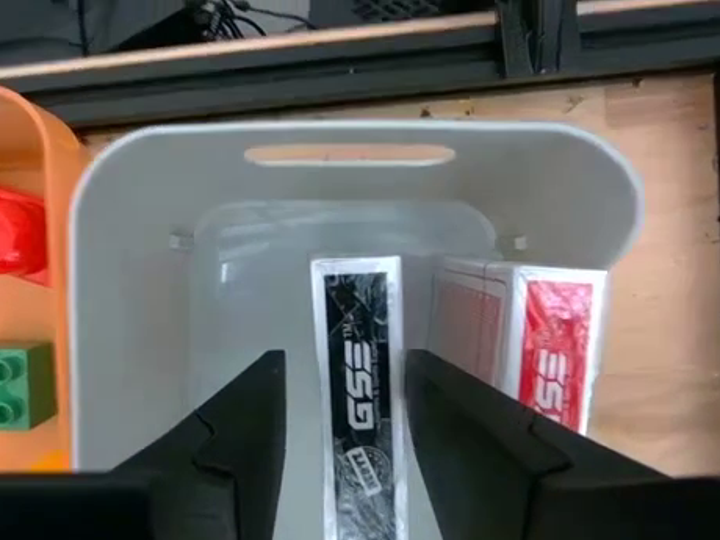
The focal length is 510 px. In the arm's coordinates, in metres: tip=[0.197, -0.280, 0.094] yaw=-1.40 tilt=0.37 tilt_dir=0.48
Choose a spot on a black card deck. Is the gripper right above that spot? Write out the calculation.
Black card deck: pixel (359, 396)
Going straight down, the gripper lands at: (345, 368)
Gap right in the picture ≈ 0.003 m
Gap up in the picture ≈ -0.005 m
Picture right, in the arm's axes = (cos(yaw), sin(yaw)) = (cos(-1.40), sin(-1.40)) = (0.170, -0.985)
Picture up, in the arm's axes = (-sin(yaw), cos(yaw)) = (0.985, 0.170)
Move = gap right × picture right + gap up × picture up = 0.003 × (0.170, -0.985) + (-0.005) × (0.985, 0.170) = (-0.004, -0.004) m
New position = tip + move = (0.197, -0.280) + (-0.004, -0.004) = (0.193, -0.284) m
Distance to move = √((-0.004)² + (-0.004)²) = 0.006 m
Lined up (within 0.02 m)? 0.006 < 0.02, so yes
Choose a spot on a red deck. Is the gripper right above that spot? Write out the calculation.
Red deck: pixel (551, 351)
Going straight down, the gripper lands at: (345, 368)
Gap right in the picture ≈ 0.044 m
Gap up in the picture ≈ 0.005 m
Picture right, in the arm's axes = (cos(yaw), sin(yaw)) = (cos(-1.40), sin(-1.40)) = (0.170, -0.985)
Picture up, in the arm's axes = (-sin(yaw), cos(yaw)) = (0.985, 0.170)
Move = gap right × picture right + gap up × picture up = 0.044 × (0.170, -0.985) + 0.005 × (0.985, 0.170) = (0.012, -0.042) m
New position = tip + move = (0.197, -0.280) + (0.012, -0.042) = (0.209, -0.322) m
Distance to move = √(0.012² + (-0.042)²) = 0.044 m
Lined up (within 0.02 m)? 0.044 ≥ 0.02, so no
